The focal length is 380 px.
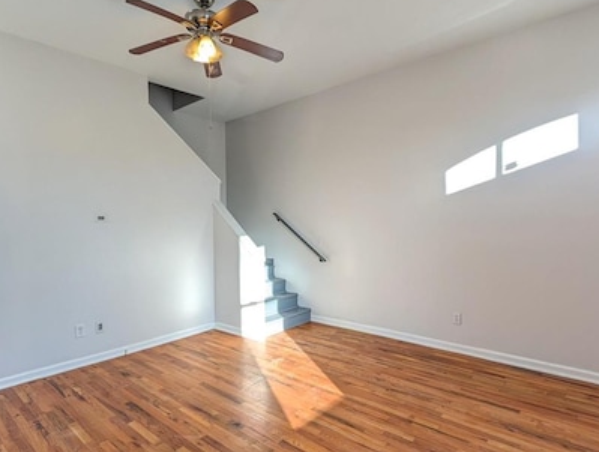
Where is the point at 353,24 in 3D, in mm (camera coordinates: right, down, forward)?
(454, -1741, 3250)

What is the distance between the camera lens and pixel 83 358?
3619 mm

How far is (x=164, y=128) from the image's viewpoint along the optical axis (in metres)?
4.31

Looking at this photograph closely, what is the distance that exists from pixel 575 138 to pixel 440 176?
44.7 inches

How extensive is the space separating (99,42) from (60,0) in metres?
0.67

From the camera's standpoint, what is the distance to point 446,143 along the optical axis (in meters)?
3.93

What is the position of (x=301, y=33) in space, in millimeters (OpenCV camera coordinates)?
(2, -1735, 3371)

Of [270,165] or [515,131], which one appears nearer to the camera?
[515,131]

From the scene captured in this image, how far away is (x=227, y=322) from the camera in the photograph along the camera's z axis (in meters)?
4.75

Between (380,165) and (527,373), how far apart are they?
246 centimetres

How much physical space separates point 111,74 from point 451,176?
12.1 ft

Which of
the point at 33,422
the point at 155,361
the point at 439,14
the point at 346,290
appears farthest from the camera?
the point at 346,290

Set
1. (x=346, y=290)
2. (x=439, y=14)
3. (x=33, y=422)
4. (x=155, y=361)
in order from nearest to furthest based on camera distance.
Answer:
(x=33, y=422) → (x=439, y=14) → (x=155, y=361) → (x=346, y=290)

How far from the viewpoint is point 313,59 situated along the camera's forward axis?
3.91m

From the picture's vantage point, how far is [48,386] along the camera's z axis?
3152mm

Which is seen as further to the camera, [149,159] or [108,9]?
[149,159]

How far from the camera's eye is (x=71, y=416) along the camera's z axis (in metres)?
2.68

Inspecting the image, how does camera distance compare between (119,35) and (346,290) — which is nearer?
(119,35)

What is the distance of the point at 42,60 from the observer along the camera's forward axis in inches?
132

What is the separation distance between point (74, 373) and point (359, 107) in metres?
4.12

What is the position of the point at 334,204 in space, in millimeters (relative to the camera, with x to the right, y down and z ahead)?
(426, -280, 4886)

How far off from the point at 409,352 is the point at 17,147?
13.8 ft

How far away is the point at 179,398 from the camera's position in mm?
2970
